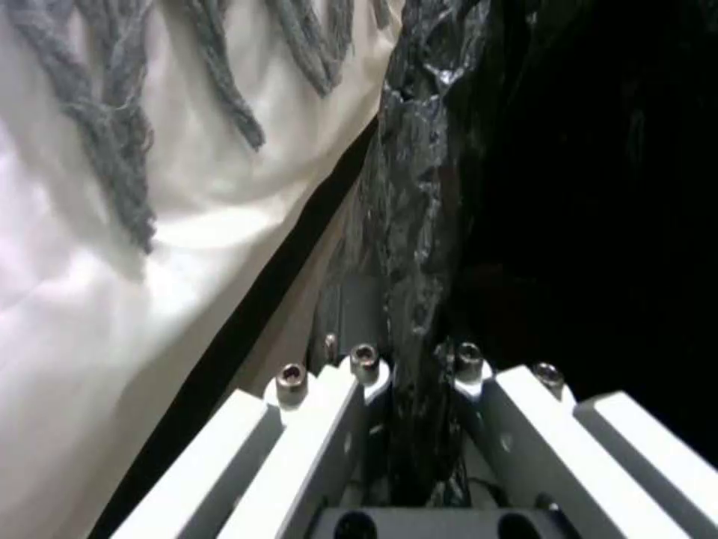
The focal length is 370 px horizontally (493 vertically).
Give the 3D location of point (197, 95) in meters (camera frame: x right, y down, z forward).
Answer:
(-0.092, -0.075, 0.208)

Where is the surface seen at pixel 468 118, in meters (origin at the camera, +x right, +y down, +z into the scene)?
(0.030, -0.031, 0.100)

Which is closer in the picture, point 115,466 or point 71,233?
point 71,233

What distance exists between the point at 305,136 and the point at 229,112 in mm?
67

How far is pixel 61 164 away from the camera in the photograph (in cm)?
14.7

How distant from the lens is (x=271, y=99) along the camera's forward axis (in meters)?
0.248

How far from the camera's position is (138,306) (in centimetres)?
17.5

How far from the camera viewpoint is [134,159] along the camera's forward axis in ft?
0.579

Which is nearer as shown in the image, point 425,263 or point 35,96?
point 425,263

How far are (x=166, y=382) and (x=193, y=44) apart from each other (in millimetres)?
145

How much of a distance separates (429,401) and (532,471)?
0.027 m

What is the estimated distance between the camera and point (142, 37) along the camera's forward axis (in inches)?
7.09

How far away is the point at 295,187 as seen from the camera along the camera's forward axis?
0.288 metres

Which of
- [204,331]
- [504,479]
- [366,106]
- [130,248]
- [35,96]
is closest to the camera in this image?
[504,479]

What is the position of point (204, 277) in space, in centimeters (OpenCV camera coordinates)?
(-8.9, 0.3, 21.0)

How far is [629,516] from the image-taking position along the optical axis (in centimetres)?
5.7

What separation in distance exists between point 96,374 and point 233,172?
11.3cm

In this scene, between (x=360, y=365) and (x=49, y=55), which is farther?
(x=49, y=55)

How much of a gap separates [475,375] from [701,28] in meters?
0.158

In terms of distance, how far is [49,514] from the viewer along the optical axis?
15.6 centimetres

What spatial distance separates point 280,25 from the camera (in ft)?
0.813

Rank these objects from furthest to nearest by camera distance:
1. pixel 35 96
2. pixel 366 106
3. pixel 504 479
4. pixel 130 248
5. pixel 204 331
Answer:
1. pixel 366 106
2. pixel 204 331
3. pixel 130 248
4. pixel 35 96
5. pixel 504 479
